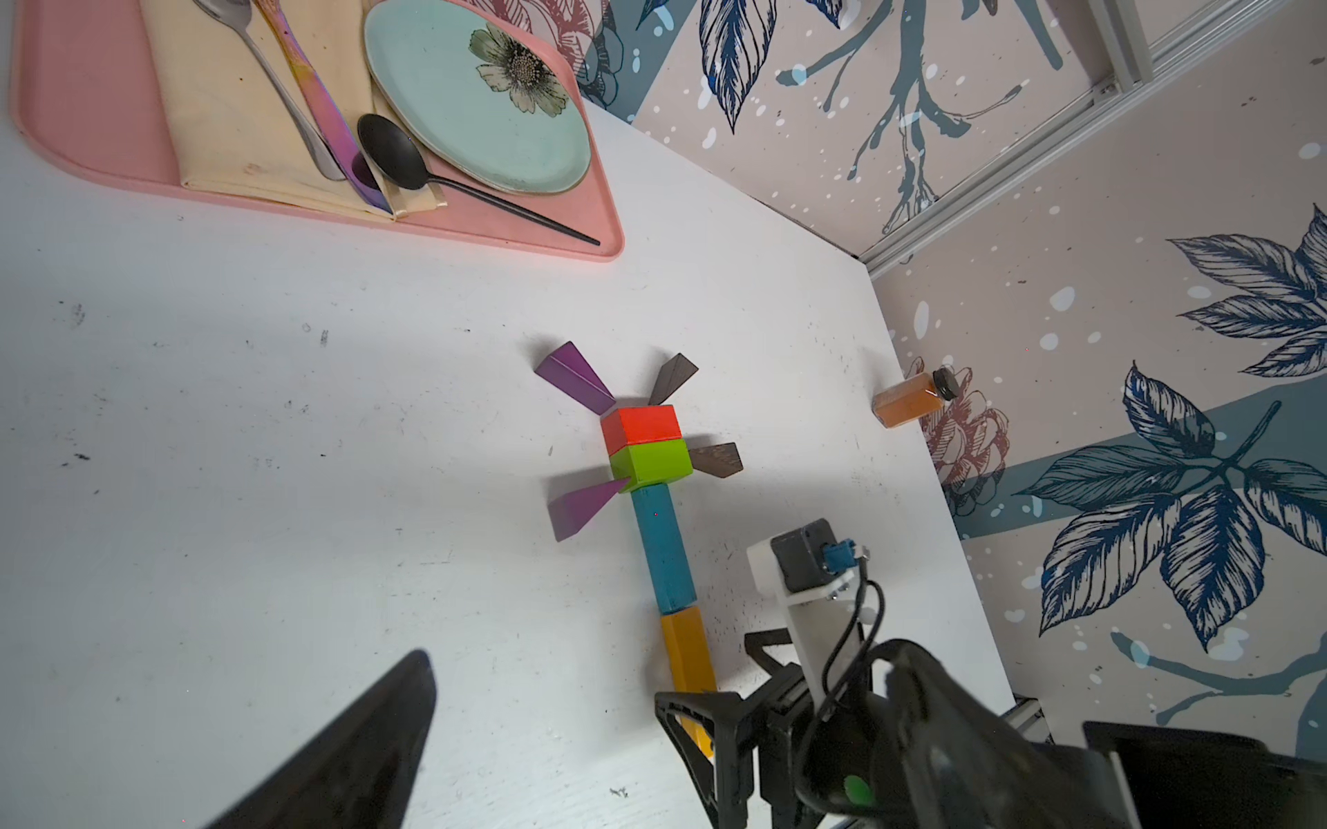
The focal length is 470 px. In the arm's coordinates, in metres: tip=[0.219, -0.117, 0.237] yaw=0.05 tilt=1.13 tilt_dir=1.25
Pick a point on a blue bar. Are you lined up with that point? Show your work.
Blue bar: at (661, 537)
Where the gripper would land if lowered straight down: (408, 688)
Offset right in the image ≈ 0.157 m
Offset up in the image ≈ 0.098 m
Image right, in the arm's axes = (cos(yaw), sin(yaw)) = (cos(0.05), sin(0.05)) = (0.999, 0.050)
Image up, in the arm's axes = (-sin(yaw), cos(yaw)) = (-0.050, 0.999)
Move = offset right · image right + offset up · image up = 0.157 · (0.999, 0.050) + 0.098 · (-0.050, 0.999) = (0.152, 0.106) m
New position = tip + move = (0.219, -0.117) + (0.152, 0.106) = (0.371, -0.011) m
Length of the move = √(0.152² + 0.106²) = 0.185 m
Lined up (within 0.02 m)? 0.185 ≥ 0.02, so no
